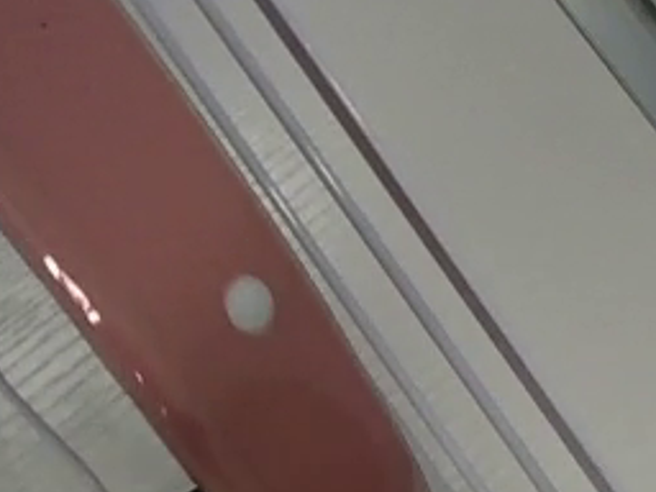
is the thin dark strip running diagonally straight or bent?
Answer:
It looks straight.
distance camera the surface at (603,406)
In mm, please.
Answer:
323 mm
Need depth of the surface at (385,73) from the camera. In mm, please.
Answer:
340 mm
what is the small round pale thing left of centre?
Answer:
It's a whitish oval spot on a glossy piece, maybe a hole or a dot, can't tell which.
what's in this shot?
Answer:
A close-up of a glossy reddish-pink object with a small whitish spot, next to parallel grey lines and a plain pale panel, with a pale streaky surface underneath.
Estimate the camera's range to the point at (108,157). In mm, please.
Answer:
117 mm
